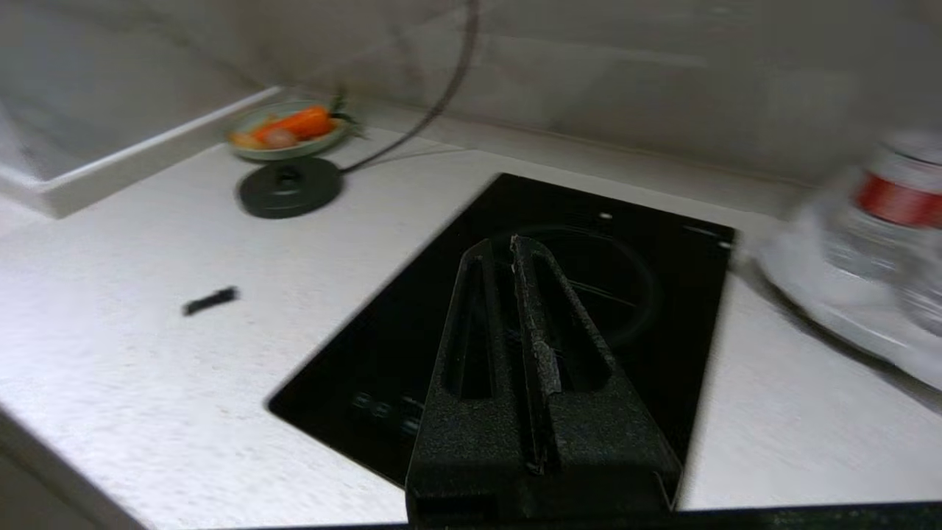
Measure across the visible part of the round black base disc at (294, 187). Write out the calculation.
Physical span ≈ 12.8 cm
Endpoints: (239, 198), (340, 178)
Span in pixels = sqrt((340 - 239)^2 + (198 - 178)^2) = 103 px
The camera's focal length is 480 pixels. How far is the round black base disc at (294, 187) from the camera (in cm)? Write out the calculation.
Depth = focal length * physical span / span in pixels = 480 * 12.8 / 103 = 59.7 cm
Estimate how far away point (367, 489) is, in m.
0.328
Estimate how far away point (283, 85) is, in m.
0.843
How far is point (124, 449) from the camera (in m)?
0.355
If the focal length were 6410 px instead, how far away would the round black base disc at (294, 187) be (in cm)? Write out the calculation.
Depth = focal length * physical span / span in pixels = 6410 * 12.8 / 103 = 796.6 cm
